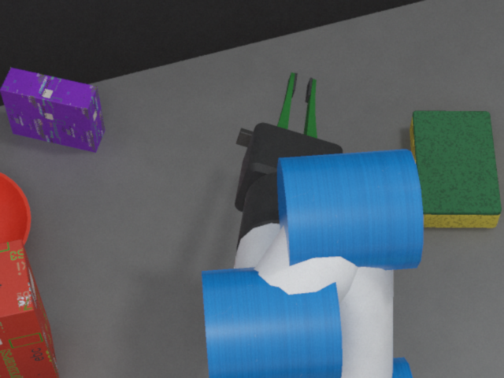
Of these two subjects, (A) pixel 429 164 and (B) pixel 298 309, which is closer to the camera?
(B) pixel 298 309

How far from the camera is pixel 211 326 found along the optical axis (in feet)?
2.420

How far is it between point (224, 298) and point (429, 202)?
384 millimetres

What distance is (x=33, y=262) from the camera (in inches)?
42.54

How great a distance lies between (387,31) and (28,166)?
39.0cm

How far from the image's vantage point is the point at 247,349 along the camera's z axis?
0.739 meters

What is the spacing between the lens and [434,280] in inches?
42.15

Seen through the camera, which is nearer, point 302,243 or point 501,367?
point 302,243

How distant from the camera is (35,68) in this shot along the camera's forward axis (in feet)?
4.518

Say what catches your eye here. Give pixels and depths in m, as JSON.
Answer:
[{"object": "box", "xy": [53, 109], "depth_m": 1.100}]

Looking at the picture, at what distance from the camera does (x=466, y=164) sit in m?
1.102

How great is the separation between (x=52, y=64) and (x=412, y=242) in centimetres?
73.9

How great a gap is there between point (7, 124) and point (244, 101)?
23.3 centimetres

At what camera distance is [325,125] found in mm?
1162

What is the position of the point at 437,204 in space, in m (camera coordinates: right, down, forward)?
(0.168, 0.014, 1.079)

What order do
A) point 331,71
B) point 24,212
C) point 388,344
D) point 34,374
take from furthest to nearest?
point 331,71
point 24,212
point 34,374
point 388,344

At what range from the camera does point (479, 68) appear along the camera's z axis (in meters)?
1.200

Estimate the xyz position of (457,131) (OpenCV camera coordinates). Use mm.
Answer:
(193, -55, 1122)
